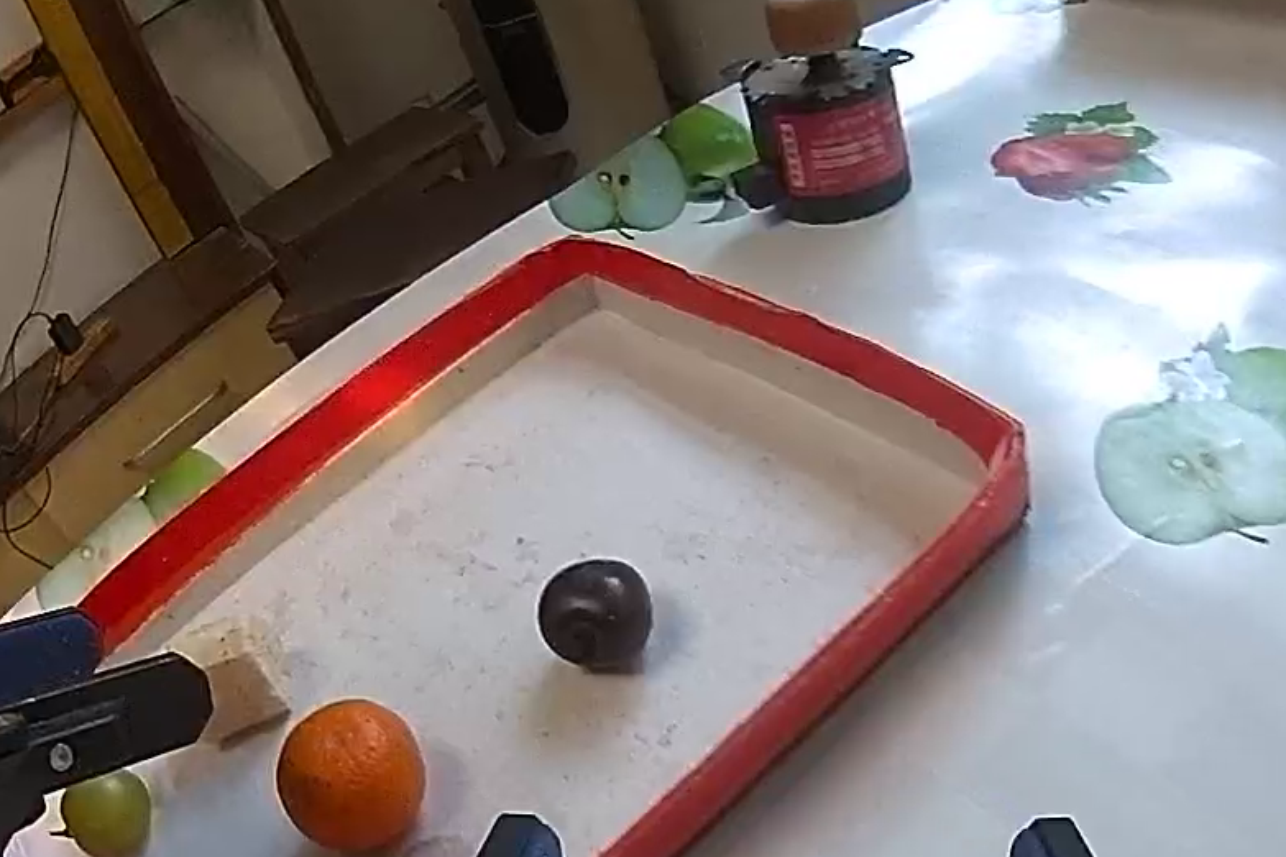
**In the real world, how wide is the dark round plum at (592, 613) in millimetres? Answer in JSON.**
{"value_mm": 28}

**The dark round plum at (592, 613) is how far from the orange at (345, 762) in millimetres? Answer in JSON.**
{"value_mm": 68}

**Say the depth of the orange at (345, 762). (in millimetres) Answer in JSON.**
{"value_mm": 211}

